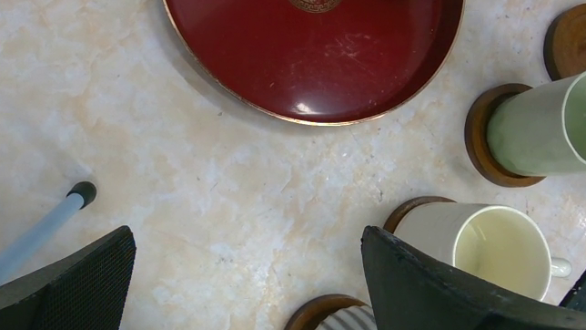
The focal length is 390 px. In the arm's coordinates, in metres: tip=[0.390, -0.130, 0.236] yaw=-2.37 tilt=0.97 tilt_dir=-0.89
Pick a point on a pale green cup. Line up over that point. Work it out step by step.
Pale green cup: at (558, 127)
Going straight down, the gripper lands at: (217, 229)
Error right in the image ≈ 0.274 m
Error up in the image ≈ 0.085 m
Image right, in the arm's axes = (cos(yaw), sin(yaw)) = (cos(-2.37), sin(-2.37)) = (-0.717, -0.697)
Image up, in the arm's axes = (-sin(yaw), cos(yaw)) = (0.697, -0.717)
Move = error right × image right + error up × image up = 0.274 × (-0.717, -0.697) + 0.085 × (0.697, -0.717) = (-0.137, -0.252) m
Target = tip + move = (0.390, -0.130) + (-0.137, -0.252) = (0.253, -0.382) m
Length of the move = √((-0.137)² + (-0.252)²) = 0.287 m
Lined up before the move (within 0.02 m)? 0.287 ≥ 0.02, so no
